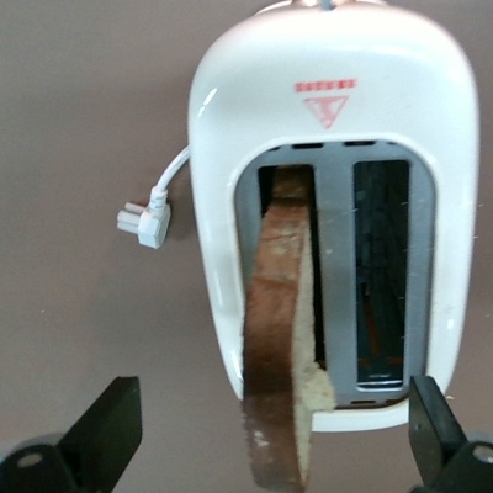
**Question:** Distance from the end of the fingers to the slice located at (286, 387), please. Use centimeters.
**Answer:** 0.9 cm

